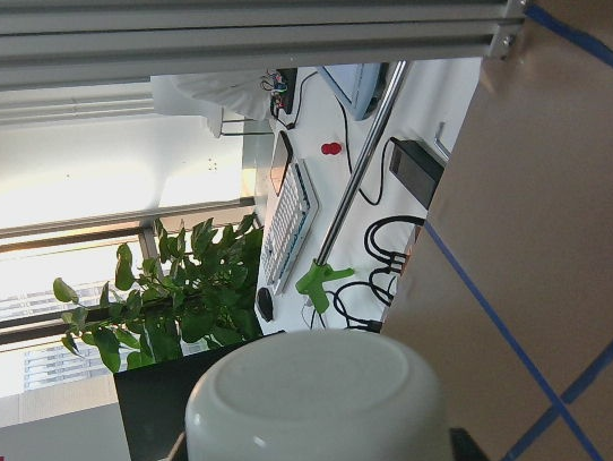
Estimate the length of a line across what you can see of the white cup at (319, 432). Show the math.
Real size ≈ 5.7 cm
Endpoints: (187, 432), (448, 432)
Apparent size = 448 − 187 = 261 px
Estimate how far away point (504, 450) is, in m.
0.533
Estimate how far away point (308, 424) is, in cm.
9.9
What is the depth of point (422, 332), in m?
0.649
